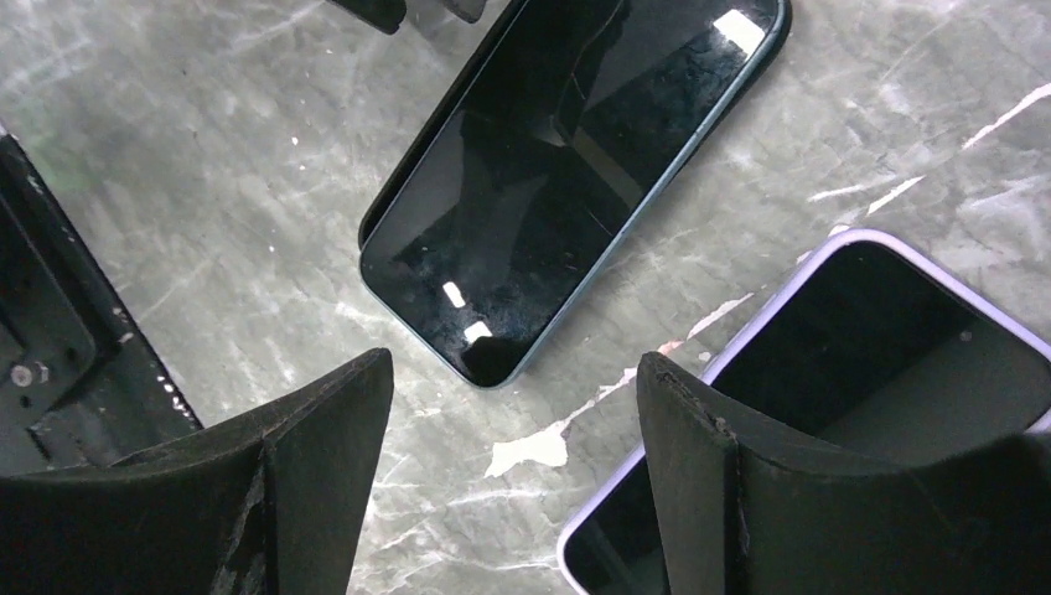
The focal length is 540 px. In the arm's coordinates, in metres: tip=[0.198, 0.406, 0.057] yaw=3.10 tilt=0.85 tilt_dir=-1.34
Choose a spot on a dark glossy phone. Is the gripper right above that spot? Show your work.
Dark glossy phone: at (600, 83)
Spot straight below the gripper: (536, 350)
Gap right in the image ≈ 0.019 m
Gap up in the image ≈ 0.081 m
Image right, in the arm's axes = (cos(yaw), sin(yaw)) = (cos(3.10), sin(3.10)) = (-0.999, 0.042)
Image up, in the arm's axes = (-sin(yaw), cos(yaw)) = (-0.042, -0.999)
Move = gap right * image right + gap up * image up = 0.019 * (-0.999, 0.042) + 0.081 * (-0.042, -0.999) = (-0.022, -0.080) m
Goal = tip + move = (0.198, 0.406) + (-0.022, -0.080) = (0.176, 0.326) m
Length of the move = sqrt((-0.022)^2 + (-0.080)^2) = 0.083 m
Lined up (within 0.02 m)? 0.083 >= 0.02, so no
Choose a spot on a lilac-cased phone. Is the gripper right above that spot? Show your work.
Lilac-cased phone: at (852, 236)
Spot straight below the gripper: (536, 350)
Gap right in the image ≈ 0.090 m
Gap up in the image ≈ 0.035 m
Image right, in the arm's axes = (cos(yaw), sin(yaw)) = (cos(3.10), sin(3.10)) = (-0.999, 0.042)
Image up, in the arm's axes = (-sin(yaw), cos(yaw)) = (-0.042, -0.999)
Move = gap right * image right + gap up * image up = 0.090 * (-0.999, 0.042) + 0.035 * (-0.042, -0.999) = (-0.091, -0.031) m
Goal = tip + move = (0.198, 0.406) + (-0.091, -0.031) = (0.107, 0.375) m
Length of the move = sqrt((-0.091)^2 + (-0.031)^2) = 0.096 m
Lined up (within 0.02 m)? 0.096 >= 0.02, so no
